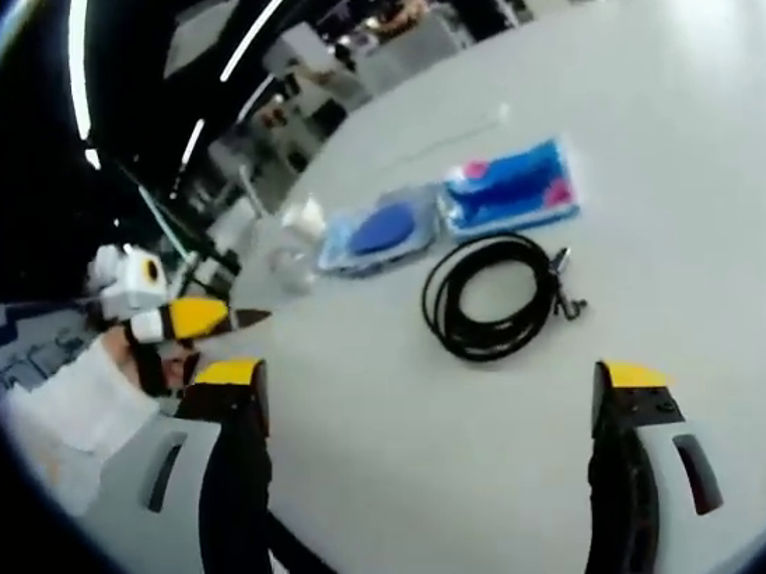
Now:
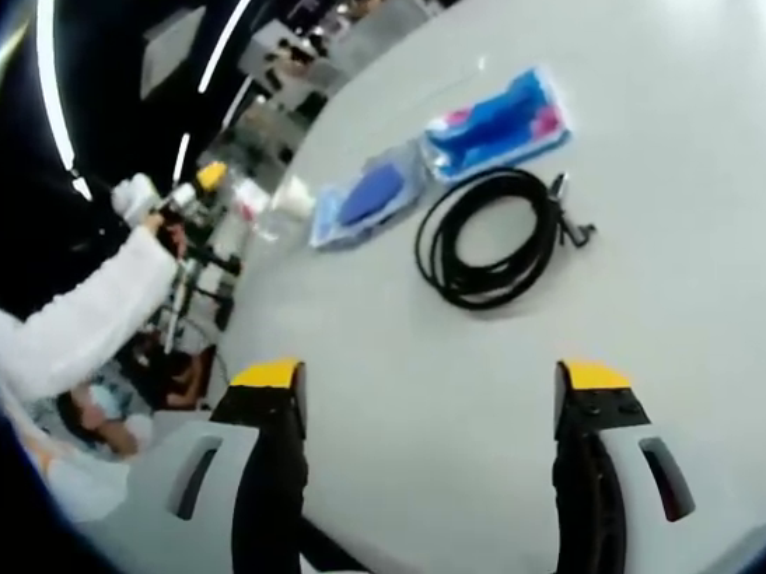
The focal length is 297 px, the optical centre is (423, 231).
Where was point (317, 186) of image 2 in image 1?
[330, 210]
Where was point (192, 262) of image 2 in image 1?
[193, 254]
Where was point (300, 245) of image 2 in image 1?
[307, 265]
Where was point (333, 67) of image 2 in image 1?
[356, 81]
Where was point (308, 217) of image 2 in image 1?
[319, 239]
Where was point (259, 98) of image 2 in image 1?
[277, 97]
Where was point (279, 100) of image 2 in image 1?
[296, 102]
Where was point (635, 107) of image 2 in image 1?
[642, 189]
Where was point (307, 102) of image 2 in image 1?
[323, 110]
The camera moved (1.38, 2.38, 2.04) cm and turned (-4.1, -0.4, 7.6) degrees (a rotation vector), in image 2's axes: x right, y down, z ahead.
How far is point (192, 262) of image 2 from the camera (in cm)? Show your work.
Match in image 1: (193, 254)
Lens distortion: too large to triangulate
Depth by eye ≈ 60.6 cm
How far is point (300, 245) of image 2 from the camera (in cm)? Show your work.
Match in image 1: (307, 265)
Lens distortion: too large to triangulate
Depth by eye ≈ 46.3 cm
